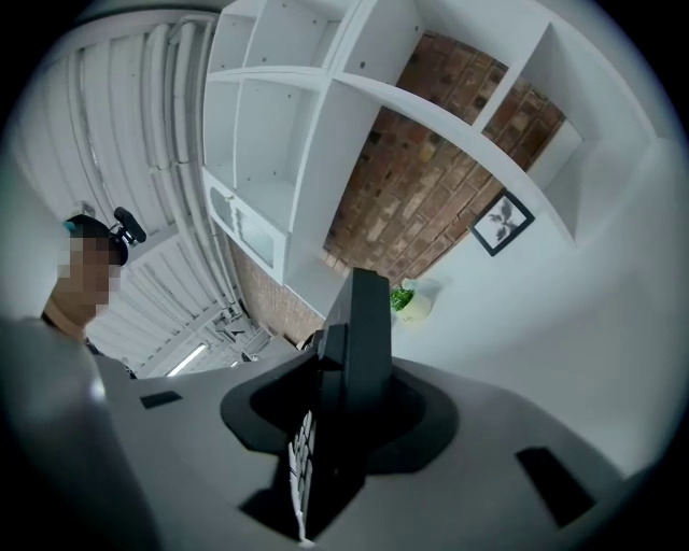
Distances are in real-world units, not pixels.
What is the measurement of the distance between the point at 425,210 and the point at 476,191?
7.07 inches

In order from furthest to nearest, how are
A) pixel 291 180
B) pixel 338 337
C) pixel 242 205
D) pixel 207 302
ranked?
pixel 207 302 > pixel 291 180 > pixel 242 205 > pixel 338 337

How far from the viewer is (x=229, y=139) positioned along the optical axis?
0.55 metres

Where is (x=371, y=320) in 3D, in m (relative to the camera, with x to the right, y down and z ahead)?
(0.016, 0.027, 0.090)

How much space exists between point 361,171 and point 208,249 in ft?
6.27

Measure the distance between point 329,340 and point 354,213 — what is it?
0.66 metres

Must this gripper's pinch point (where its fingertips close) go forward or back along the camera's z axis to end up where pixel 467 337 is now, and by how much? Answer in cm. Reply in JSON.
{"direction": "forward", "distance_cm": 17.9}

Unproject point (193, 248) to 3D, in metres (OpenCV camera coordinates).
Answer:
(-1.599, -0.263, 1.354)

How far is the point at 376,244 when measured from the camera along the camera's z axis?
0.71m

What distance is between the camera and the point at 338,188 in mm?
529

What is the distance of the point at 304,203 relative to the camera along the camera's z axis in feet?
1.41

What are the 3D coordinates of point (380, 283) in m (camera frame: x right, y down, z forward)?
(0.023, 0.007, 0.101)

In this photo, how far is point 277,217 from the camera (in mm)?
507

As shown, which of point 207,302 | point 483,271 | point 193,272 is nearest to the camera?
point 483,271

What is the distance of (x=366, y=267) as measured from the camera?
814 millimetres

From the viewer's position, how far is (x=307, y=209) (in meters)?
0.46

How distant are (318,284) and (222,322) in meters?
3.82

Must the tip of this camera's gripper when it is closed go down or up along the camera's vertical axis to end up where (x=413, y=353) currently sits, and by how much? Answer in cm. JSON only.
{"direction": "down", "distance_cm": 18.4}

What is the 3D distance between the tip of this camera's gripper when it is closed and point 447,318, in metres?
0.43

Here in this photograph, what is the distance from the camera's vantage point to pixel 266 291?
1876 millimetres

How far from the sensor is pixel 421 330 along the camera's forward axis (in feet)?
1.58

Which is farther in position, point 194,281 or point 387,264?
point 194,281

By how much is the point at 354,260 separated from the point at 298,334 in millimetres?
1726

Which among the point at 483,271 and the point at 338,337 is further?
the point at 483,271

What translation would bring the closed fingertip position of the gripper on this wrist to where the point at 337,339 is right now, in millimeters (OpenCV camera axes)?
(3, -15, -18)

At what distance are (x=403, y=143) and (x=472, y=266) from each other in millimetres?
453

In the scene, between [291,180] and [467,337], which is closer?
[467,337]
